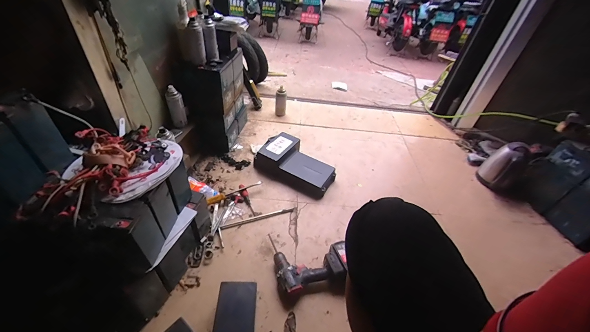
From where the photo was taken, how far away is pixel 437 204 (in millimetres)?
1135

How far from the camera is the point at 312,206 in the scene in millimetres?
1044

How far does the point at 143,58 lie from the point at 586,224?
1.75 metres

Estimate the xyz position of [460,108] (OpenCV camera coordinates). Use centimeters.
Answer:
(112.1, -39.0, 174.3)

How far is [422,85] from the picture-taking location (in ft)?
8.17

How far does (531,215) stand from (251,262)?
1.23 meters

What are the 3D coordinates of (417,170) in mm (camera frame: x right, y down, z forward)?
(613, 21, 1289)

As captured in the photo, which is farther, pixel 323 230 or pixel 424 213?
pixel 323 230

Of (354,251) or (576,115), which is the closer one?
(354,251)

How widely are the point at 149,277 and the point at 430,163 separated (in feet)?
4.30

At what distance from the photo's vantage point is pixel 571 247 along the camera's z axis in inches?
40.02

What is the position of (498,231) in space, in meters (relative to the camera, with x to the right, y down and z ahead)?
(0.842, 0.269, 1.067)

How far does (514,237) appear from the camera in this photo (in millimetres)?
1051

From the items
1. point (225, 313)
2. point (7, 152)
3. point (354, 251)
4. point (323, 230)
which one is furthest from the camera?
point (323, 230)

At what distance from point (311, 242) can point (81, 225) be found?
0.65 metres

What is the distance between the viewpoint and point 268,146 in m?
1.17

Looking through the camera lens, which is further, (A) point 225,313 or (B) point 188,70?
(B) point 188,70

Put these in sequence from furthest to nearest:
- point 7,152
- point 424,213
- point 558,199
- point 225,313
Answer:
point 558,199, point 225,313, point 7,152, point 424,213

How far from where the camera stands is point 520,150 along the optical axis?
3.729 feet

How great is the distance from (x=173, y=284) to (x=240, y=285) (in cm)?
21.0

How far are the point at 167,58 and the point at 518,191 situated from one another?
1559mm

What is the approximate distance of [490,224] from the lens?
3.563 feet

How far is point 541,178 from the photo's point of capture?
1119 mm
